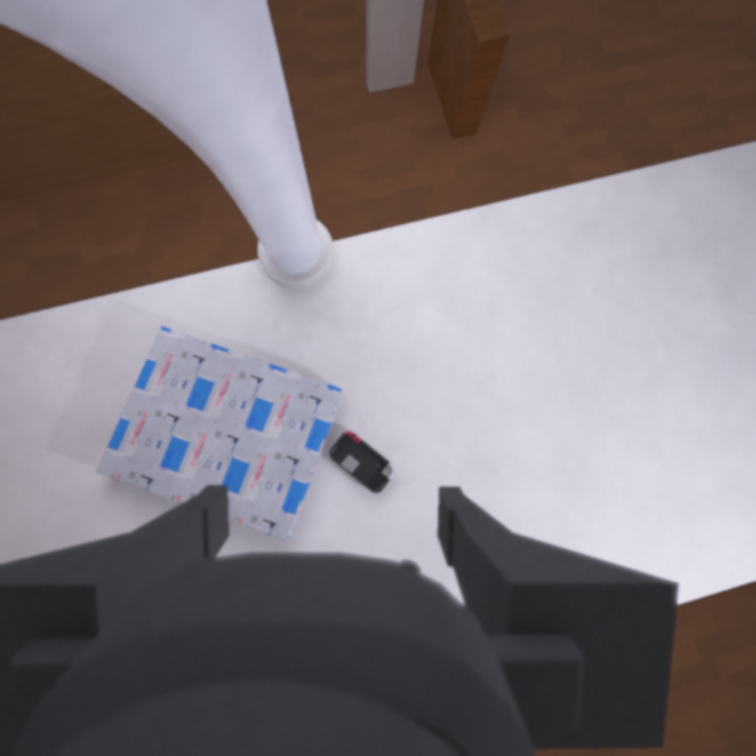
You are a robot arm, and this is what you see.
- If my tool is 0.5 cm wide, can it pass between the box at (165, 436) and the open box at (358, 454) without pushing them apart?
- yep
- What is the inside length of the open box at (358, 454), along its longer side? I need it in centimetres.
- 6.7 cm
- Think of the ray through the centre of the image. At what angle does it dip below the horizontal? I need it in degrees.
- 81 degrees
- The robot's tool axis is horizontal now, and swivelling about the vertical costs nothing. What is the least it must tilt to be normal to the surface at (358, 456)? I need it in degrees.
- 90 degrees
